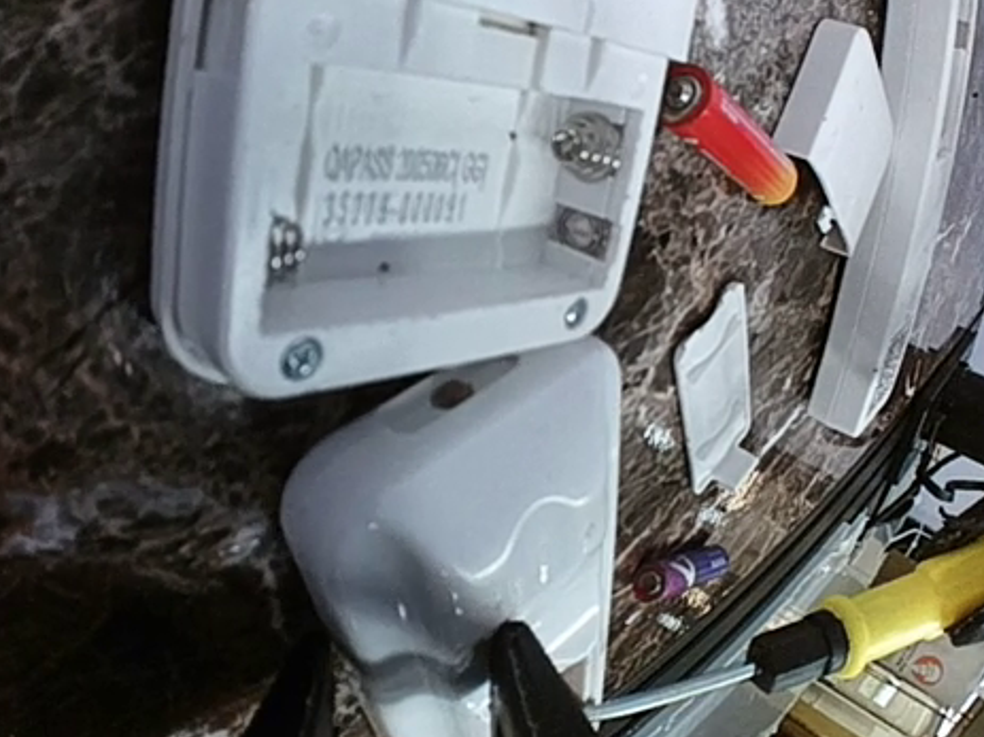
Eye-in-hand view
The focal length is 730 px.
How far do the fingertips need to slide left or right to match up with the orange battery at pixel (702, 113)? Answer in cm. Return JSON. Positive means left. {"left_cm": -4.0}
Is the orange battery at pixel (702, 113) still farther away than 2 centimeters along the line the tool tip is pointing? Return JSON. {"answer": true}
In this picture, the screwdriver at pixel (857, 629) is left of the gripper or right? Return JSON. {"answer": "right"}
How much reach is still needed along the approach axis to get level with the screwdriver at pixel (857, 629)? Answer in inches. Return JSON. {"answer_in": 0.5}
